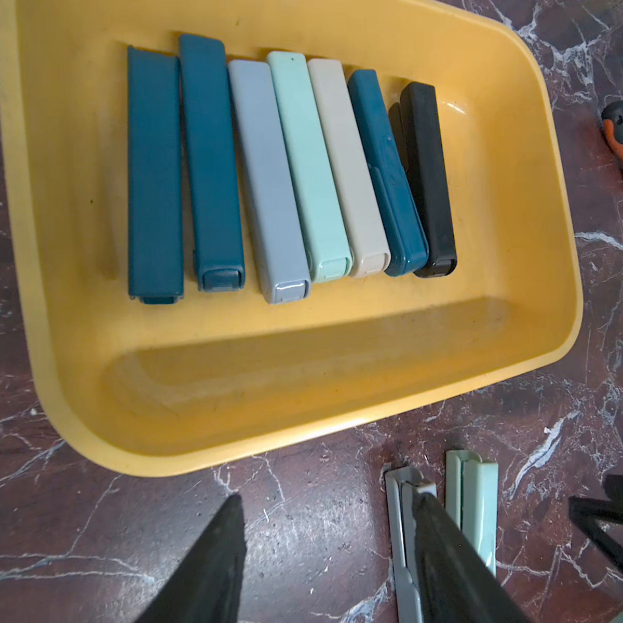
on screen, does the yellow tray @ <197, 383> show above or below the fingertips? Above
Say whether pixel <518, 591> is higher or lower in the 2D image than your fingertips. Lower
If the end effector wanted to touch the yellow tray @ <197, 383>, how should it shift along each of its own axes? 8.2 cm to the left; 4.9 cm down; 11.3 cm forward
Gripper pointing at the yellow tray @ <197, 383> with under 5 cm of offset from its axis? No
